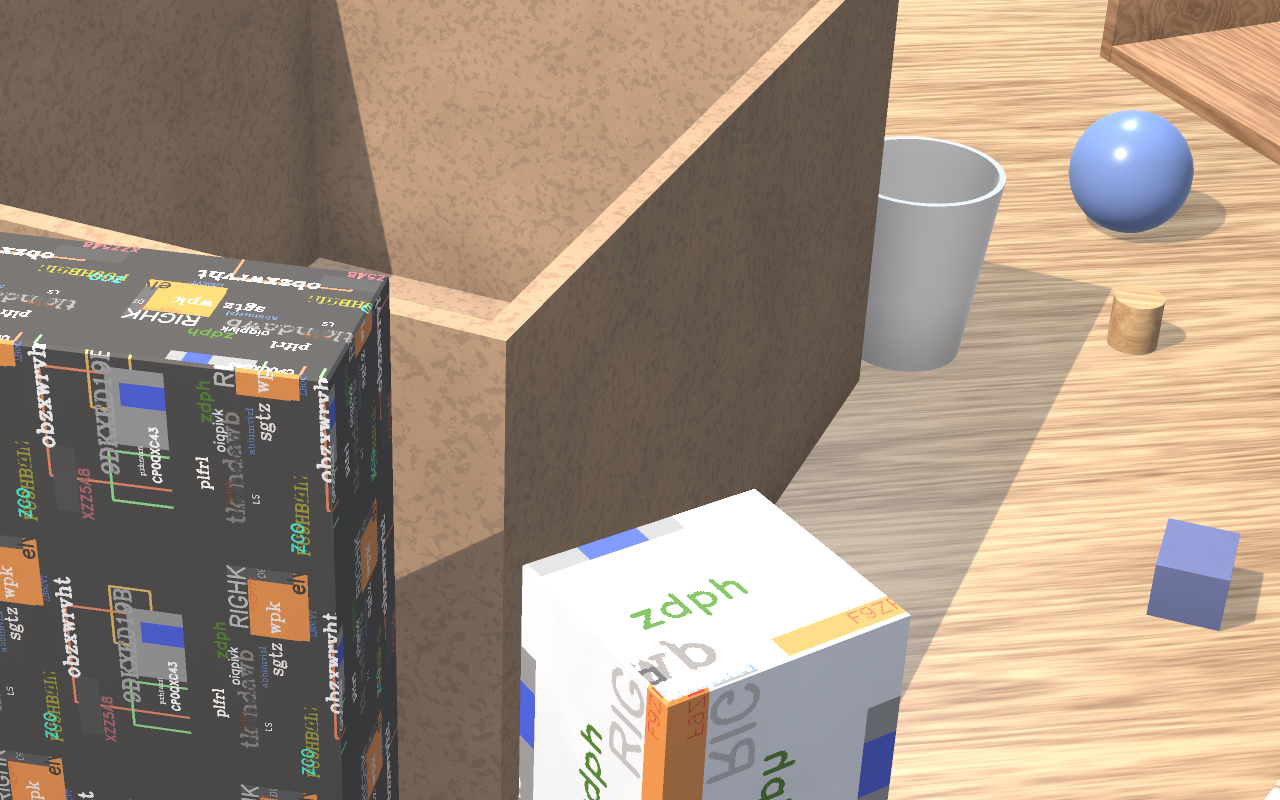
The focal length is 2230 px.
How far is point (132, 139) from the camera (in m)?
0.966
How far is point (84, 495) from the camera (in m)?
0.584
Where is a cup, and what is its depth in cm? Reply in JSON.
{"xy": [927, 250], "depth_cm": 103.9}
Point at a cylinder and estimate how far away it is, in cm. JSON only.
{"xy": [1135, 320], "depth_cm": 109.7}
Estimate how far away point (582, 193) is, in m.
1.075
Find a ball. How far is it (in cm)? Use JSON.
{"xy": [1131, 171], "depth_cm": 118.4}
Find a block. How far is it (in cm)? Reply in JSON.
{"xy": [1193, 574], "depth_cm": 89.9}
